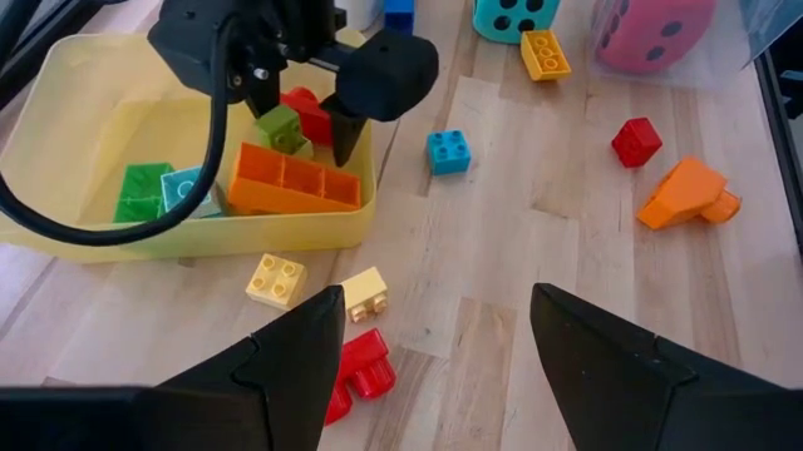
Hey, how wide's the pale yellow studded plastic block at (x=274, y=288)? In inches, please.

1.4 inches.

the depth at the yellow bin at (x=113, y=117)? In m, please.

0.379 meters.

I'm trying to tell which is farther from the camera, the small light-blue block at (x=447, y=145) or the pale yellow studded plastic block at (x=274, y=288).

The small light-blue block.

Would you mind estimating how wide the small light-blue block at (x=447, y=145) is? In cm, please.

3.5 centimeters.

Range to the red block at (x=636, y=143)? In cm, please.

35.7 centimeters.

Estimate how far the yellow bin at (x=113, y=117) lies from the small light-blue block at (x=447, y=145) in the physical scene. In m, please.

0.314 meters.

